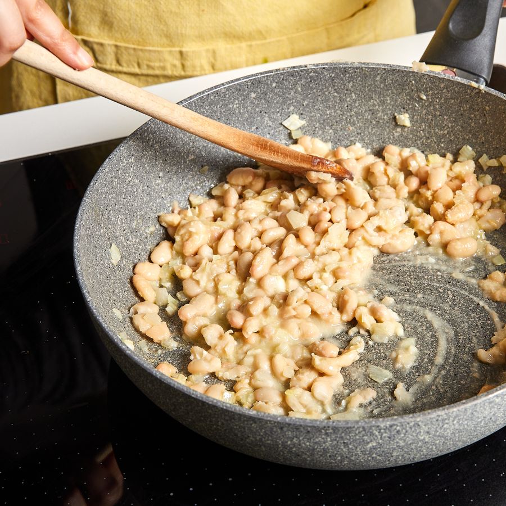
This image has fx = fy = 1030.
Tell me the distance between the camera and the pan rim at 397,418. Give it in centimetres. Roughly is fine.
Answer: approx. 46 cm
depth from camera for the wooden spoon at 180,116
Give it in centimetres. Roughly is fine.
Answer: approx. 60 cm
